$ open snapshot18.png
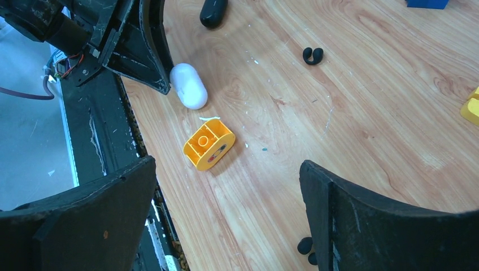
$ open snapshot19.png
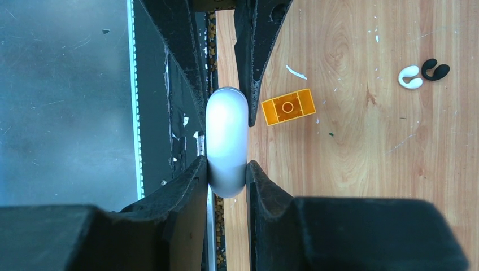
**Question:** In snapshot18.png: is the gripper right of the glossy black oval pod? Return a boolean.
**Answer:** True

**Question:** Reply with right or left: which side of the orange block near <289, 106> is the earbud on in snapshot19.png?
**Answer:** Right.

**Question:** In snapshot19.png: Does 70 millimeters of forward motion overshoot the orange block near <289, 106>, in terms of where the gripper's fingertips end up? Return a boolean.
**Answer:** False

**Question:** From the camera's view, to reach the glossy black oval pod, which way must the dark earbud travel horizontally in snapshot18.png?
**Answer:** Left.

